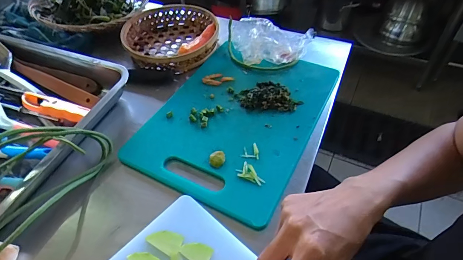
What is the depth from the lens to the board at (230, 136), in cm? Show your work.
Opposite edges: (309, 61), (231, 218)
Real size across the view ≈ 30.1 cm
Size in pixels = √((309 - 231)² + (218 - 61)²) = 175 px
Focal length ≈ 310 px
Depth = focal length × real size / size in pixels = 310 × 30.1 / 175 = 53.3 cm
